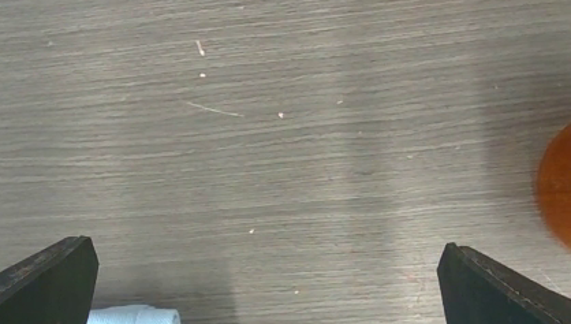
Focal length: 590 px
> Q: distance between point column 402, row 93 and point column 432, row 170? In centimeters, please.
Roughly 5 centimeters.
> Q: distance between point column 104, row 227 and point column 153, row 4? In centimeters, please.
Roughly 15 centimeters.
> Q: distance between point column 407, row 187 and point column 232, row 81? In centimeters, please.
Roughly 13 centimeters.
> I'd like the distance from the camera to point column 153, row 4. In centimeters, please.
Roughly 38 centimeters.
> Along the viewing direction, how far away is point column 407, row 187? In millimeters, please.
Roughly 353 millimeters.
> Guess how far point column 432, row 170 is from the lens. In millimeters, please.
Roughly 352 millimeters.
